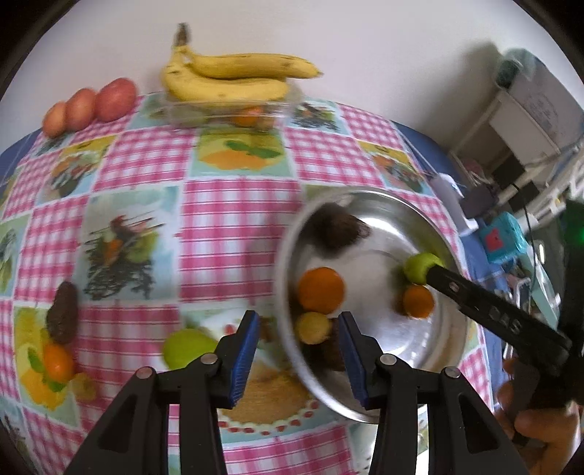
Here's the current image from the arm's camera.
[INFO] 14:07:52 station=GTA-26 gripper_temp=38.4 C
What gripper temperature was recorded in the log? 38.4 C
How far is the small yellow fruit @ column 312, row 328 from the green fruit @ column 186, row 347? Use inches. 3.6 inches.
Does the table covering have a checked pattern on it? Yes, parts of it are checked in pink and white.
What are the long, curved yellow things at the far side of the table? Bananas
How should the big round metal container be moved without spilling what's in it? Keep it level and lift gently
